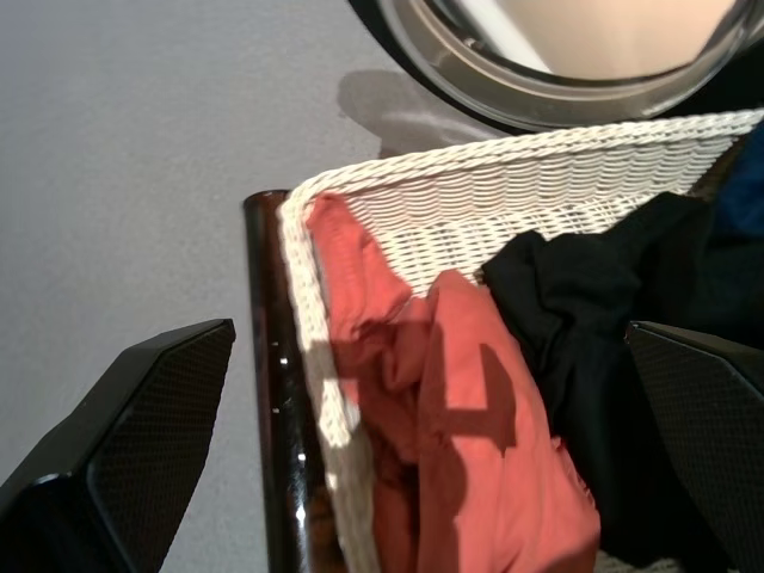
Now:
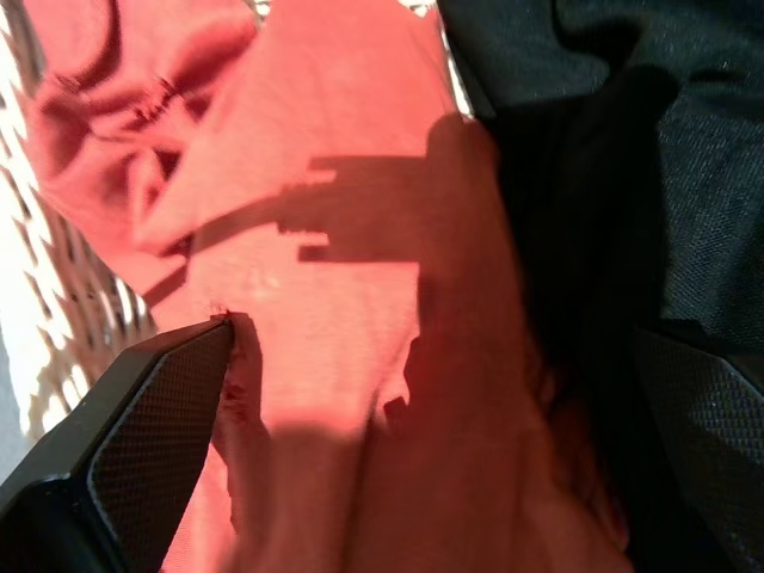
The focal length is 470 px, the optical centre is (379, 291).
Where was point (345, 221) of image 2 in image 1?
[465, 351]
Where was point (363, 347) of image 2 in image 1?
[479, 399]
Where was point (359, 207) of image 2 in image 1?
[469, 346]
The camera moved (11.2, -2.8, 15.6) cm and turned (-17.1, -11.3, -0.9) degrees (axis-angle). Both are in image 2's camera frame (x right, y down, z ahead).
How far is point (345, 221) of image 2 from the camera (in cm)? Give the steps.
In image 1: (465, 351)
Lens distortion: small
Corrected for the turn = (465, 351) rotated by (17.1, 11.3, 0.9) degrees = (567, 211)
Shift in x = 567 - 345 = 222 px
Pixels from centre = 567 - 379 = 188 px
Depth = (focal length * move right - pixels from centre * move ahead) / shift = (470 * 11.2 - 188 * 15.6) / 222 = (5264 - 2932.8) / 222 = 2331.2 / 222 = 10.5 cm
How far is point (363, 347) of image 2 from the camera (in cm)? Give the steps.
In image 1: (479, 399)
Lens distortion: small
Corrected for the turn = (479, 399) rotated by (17.1, 11.3, 0.9) degrees = (578, 261)
Shift in x = 578 - 363 = 215 px
Pixels from centre = 578 - 379 = 199 px
Depth = (focal length * move right - pixels from centre * move ahead) / shift = (470 * 11.2 - 199 * 15.6) / 215 = (5264 - 3104.4) / 215 = 2159.6 / 215 = 10.0 cm
